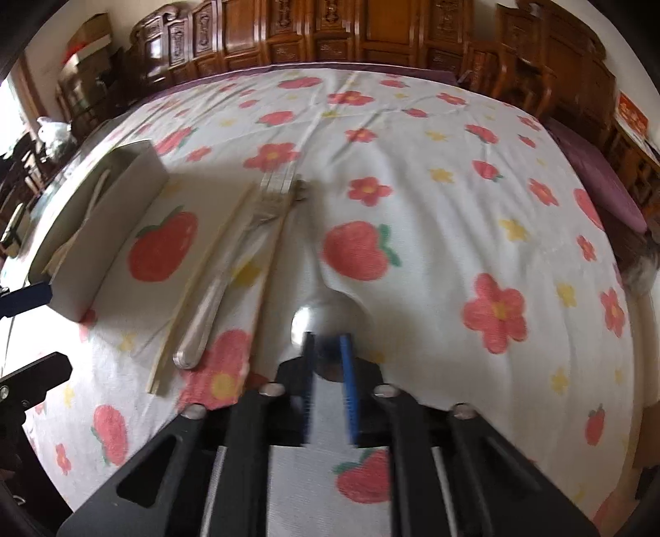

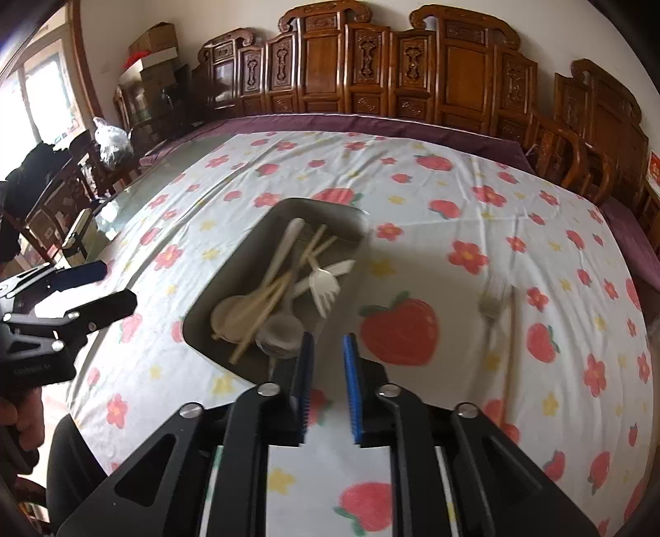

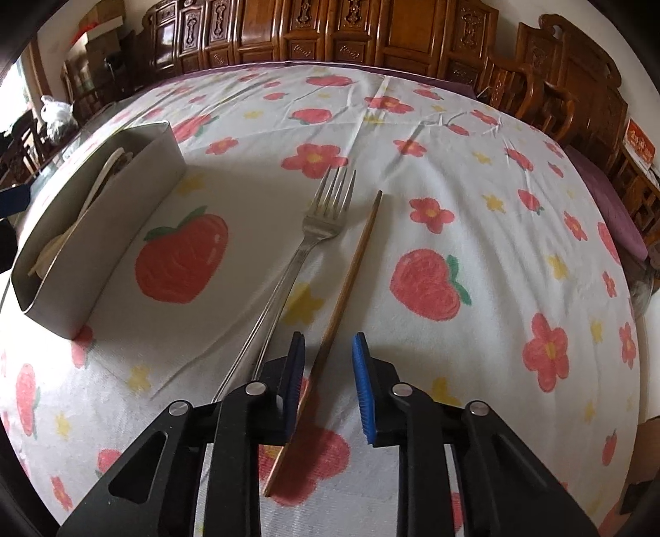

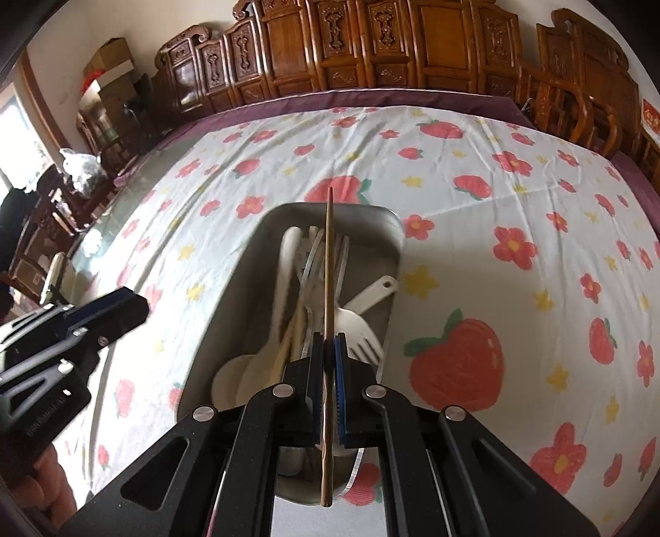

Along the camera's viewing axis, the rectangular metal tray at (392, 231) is 198 millimetres out.
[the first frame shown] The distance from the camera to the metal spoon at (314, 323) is 124 millimetres.
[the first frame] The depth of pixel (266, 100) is 325 millimetres.
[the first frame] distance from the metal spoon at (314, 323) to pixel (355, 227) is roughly 86 millimetres
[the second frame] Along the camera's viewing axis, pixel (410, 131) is 840 millimetres out.
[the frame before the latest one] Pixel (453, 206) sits 183 millimetres from the camera.
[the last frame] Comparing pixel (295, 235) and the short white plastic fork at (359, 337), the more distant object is pixel (295, 235).
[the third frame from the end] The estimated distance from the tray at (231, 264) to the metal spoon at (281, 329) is 85 millimetres.
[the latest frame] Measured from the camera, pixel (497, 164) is 280 millimetres away.
